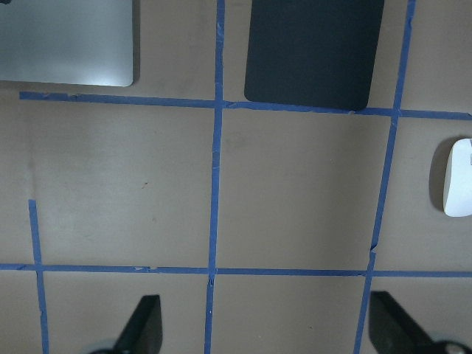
Looking through the camera, the mouse at (x=459, y=178) is about forty-seven centimetres away.
Relative to the jaws, the side-to-side position of the mouse at (x=459, y=178) is twenty-nine centimetres to the right.
